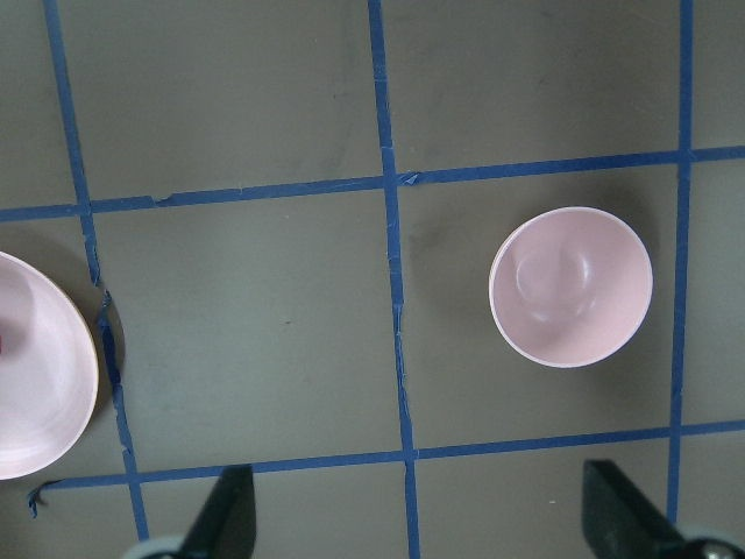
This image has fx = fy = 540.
Does the small pink bowl at x=570, y=278 appear on the left or right relative to the tool tip?
1: right 2: left
-> 1
how far is the small pink bowl at x=570, y=278 in front of gripper along the direction its pointing
1: 42.6 cm 2: 28.0 cm
-> 2
How far above or below the gripper's pointing line is the small pink bowl at x=570, y=278 in the wrist camera image?
1: up by 3.1 cm 2: down by 3.1 cm
-> 1
